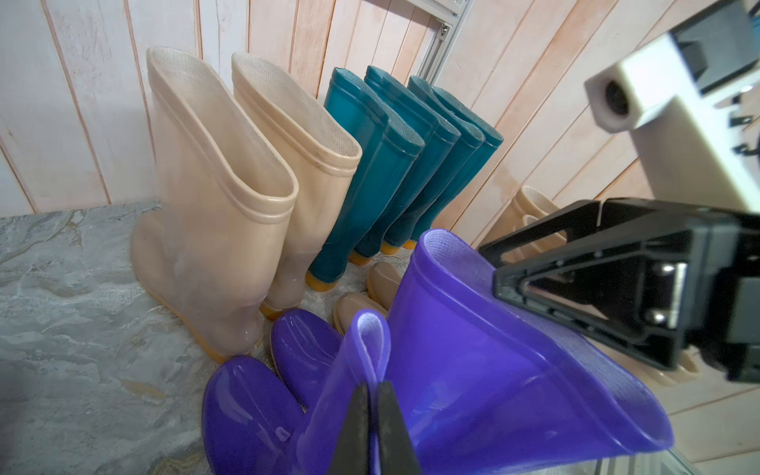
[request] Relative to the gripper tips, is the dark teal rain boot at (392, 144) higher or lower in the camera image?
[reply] Higher.
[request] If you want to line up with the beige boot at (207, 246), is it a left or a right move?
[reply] Left.
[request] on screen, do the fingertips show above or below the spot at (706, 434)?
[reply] Above.
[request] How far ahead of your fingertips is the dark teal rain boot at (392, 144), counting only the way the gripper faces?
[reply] 0.228 m.
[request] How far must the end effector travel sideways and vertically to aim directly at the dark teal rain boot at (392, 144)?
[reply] Right: 0.019 m and up: 0.049 m.
